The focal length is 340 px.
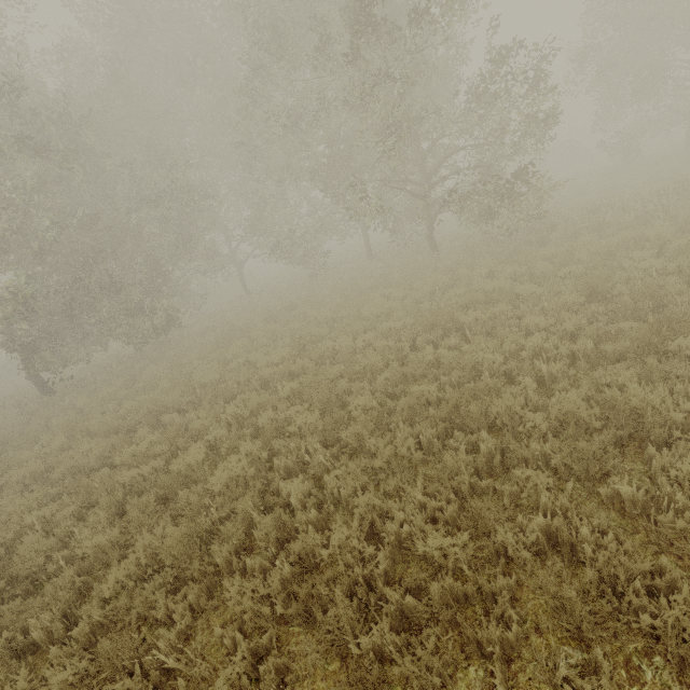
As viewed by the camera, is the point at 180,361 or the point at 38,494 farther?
the point at 180,361

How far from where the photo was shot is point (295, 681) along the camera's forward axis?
309 cm

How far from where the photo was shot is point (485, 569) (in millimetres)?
3381

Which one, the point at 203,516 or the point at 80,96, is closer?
the point at 203,516

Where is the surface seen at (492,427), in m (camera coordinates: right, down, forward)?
(2.23, 1.25, 5.22)

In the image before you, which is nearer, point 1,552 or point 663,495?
point 663,495

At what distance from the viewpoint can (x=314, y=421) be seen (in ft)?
19.9

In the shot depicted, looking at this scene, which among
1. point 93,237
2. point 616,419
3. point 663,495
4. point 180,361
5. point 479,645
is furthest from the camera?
point 93,237

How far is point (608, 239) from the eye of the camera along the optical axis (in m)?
10.3

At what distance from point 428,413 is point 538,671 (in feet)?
11.1

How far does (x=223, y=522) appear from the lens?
206 inches

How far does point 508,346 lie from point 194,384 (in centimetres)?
861

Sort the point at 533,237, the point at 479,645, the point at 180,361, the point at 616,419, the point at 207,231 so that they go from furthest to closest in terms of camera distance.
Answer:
the point at 207,231 > the point at 180,361 > the point at 533,237 > the point at 616,419 > the point at 479,645

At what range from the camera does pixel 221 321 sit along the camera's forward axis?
62.3 feet

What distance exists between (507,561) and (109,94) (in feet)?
70.4

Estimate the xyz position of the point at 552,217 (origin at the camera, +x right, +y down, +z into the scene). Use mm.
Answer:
(8784, -5407, 14602)

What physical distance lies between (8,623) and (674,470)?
26.1 feet

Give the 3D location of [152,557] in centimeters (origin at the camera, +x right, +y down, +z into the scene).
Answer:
(-270, 299, 484)

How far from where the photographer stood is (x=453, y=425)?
520cm

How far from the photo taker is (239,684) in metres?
3.15

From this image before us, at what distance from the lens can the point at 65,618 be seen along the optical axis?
440cm

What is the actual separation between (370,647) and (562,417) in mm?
3704

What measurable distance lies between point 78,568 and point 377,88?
12.5 m
